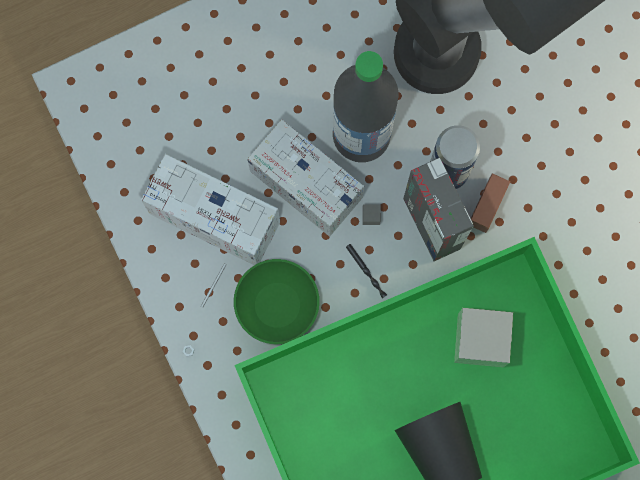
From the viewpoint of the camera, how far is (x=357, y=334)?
1.78 m

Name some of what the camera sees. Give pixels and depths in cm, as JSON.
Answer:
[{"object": "bottle", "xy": [364, 109], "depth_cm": 161.5}]

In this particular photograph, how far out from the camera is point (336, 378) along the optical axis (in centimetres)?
176.9

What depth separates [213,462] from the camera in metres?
2.48

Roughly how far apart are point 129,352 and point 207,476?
10.29 inches

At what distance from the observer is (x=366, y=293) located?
179.1cm

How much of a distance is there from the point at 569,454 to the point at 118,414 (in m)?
1.00

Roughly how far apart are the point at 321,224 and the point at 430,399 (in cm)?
25.9

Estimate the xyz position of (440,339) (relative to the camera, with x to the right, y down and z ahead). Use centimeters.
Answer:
(15.2, 12.6, 177.8)

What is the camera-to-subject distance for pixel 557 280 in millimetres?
1794

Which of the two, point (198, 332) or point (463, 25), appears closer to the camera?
point (463, 25)

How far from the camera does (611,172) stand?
1.82 metres

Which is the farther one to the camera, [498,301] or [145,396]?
[145,396]

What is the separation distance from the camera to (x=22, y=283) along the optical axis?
2.54 m

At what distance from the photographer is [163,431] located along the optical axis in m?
2.49

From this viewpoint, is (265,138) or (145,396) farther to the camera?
(145,396)

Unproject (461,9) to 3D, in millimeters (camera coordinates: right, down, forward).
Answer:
(153, -250, 1523)

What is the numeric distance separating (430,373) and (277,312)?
0.682ft
